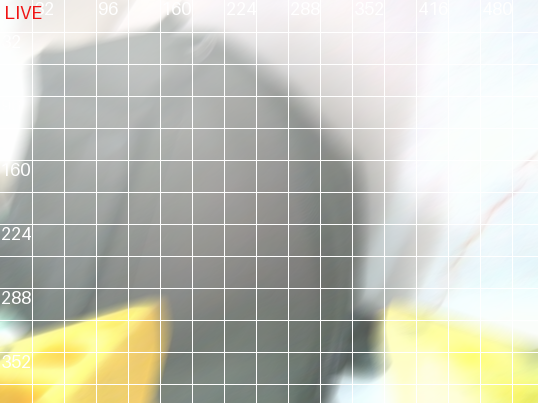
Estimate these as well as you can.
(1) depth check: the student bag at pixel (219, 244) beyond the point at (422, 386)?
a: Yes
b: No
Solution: a
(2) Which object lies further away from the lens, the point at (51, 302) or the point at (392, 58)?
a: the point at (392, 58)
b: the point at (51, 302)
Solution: b
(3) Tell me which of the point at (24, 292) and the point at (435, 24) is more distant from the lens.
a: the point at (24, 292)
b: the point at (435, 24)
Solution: a
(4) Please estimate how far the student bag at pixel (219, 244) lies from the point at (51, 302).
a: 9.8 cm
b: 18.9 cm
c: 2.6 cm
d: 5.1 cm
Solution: b
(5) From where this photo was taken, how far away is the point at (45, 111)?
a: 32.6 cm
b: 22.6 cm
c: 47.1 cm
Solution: a
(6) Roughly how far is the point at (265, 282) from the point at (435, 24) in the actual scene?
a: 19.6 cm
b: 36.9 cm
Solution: a
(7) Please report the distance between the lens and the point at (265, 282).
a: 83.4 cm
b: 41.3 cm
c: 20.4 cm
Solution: c
